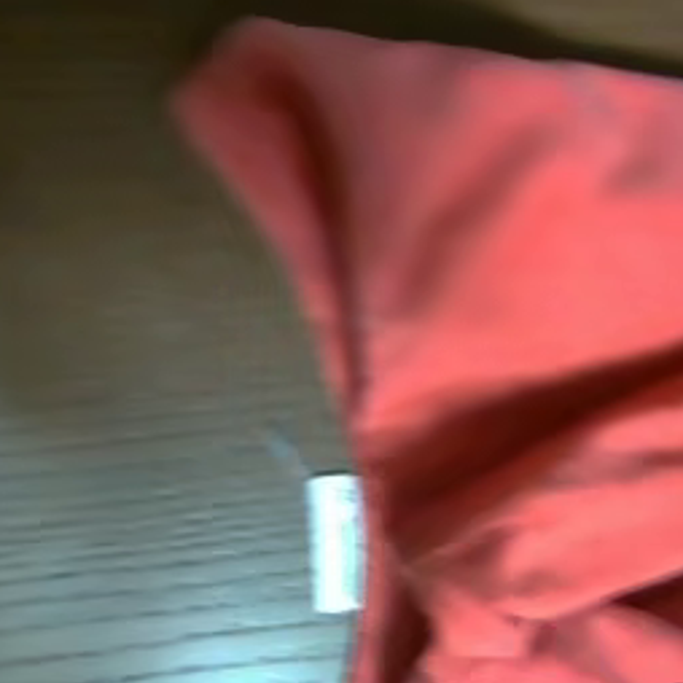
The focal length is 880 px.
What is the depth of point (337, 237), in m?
0.183
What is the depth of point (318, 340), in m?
0.189
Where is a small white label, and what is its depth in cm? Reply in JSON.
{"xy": [334, 490], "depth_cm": 19.7}
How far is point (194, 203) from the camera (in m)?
0.178
